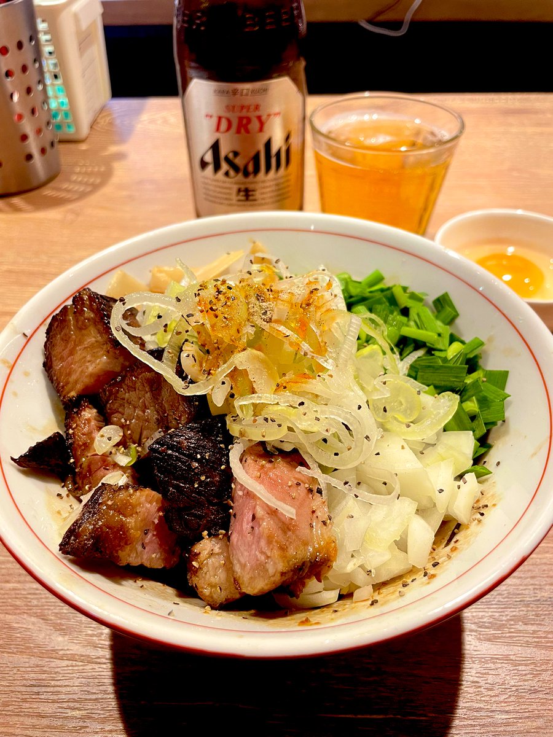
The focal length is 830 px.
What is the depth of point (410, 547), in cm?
28.2
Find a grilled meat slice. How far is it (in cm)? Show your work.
Pixel: (276, 532)
Edge pixels: (273, 456), (282, 585)
Apparent size = √((282 - 273)² + (585 - 456)²) = 129 px
Physical size ≈ 4.3 cm
Distance = focal length × physical size / apparent size = 830 × 4.3 / 129 = 27.7 cm
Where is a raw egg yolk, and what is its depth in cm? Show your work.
Pixel: (515, 272)
Edge pixels: (482, 255), (541, 286)
Apparent size = √((541 - 482)² + (286 - 255)²) = 67 px
Physical size ≈ 3.2 cm
Distance = focal length × physical size / apparent size = 830 × 3.2 / 67 = 39.6 cm
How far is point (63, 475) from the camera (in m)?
0.30
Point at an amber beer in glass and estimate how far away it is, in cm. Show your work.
Pixel: (383, 156)
Edge pixels: (316, 156), (451, 156)
Apparent size = 451 - 316 = 135 px
Physical size ≈ 7.1 cm
Distance = focal length × physical size / apparent size = 830 × 7.1 / 135 = 43.7 cm
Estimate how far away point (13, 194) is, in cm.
50.2
